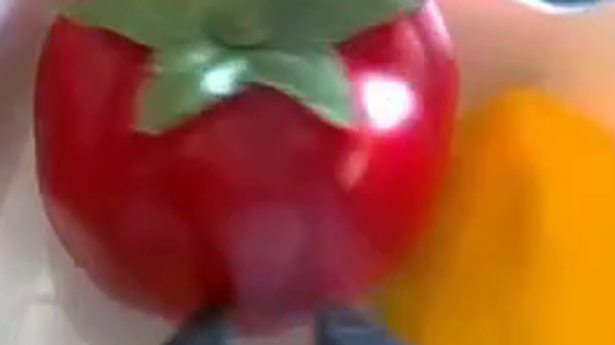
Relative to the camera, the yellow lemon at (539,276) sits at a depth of 138 millimetres.
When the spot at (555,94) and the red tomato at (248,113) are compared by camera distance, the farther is the spot at (555,94).
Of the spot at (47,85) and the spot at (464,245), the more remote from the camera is the spot at (464,245).
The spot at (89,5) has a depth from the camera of 106 millimetres.
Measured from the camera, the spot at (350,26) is 108 millimetres away.
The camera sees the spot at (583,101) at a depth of 152 millimetres.
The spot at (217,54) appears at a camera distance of 104 millimetres.
